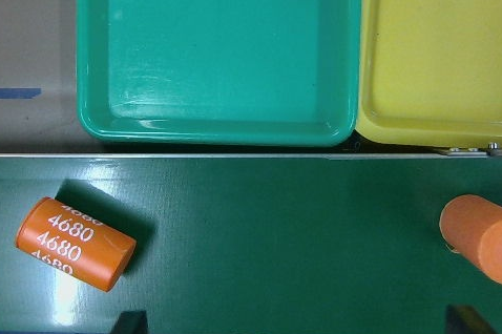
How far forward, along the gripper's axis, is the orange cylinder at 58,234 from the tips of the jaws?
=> About 8.5 in along the axis.
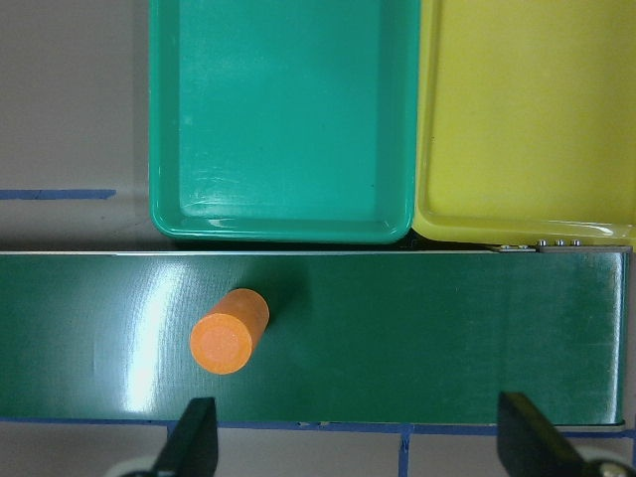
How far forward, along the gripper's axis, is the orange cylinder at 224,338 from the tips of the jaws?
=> About 5.5 in along the axis.
